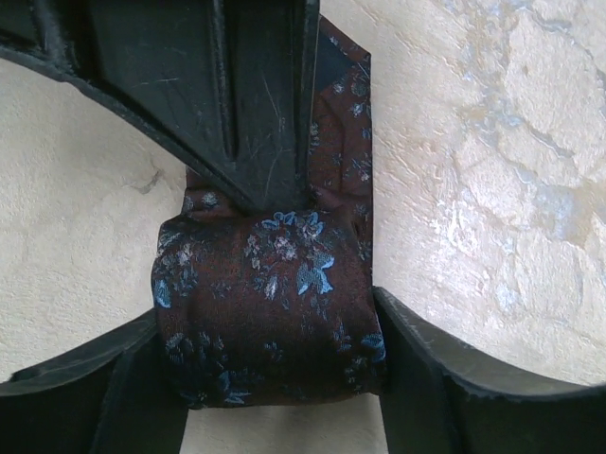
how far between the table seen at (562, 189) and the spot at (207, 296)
15.7 centimetres.
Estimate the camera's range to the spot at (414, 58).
18.4 centimetres.
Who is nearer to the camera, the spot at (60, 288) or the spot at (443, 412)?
The spot at (443, 412).
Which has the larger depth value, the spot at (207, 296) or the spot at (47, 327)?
The spot at (47, 327).
